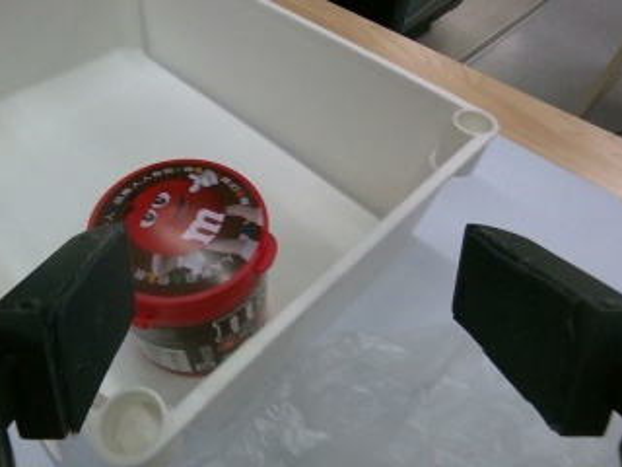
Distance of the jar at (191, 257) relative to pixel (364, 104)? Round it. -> 14 cm
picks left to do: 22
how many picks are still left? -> there are 22 picks left.
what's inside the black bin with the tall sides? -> the bin is actually white, and it has a round m&m's tub in it.
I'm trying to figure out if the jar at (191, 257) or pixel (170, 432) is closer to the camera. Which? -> pixel (170, 432)
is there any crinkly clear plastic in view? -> yes, there's some crinkly clear plastic at the bottom of the photo.
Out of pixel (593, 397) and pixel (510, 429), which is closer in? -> pixel (593, 397)
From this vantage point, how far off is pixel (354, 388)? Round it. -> 19 cm
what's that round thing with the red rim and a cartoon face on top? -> it's a tub of m&m's candy.
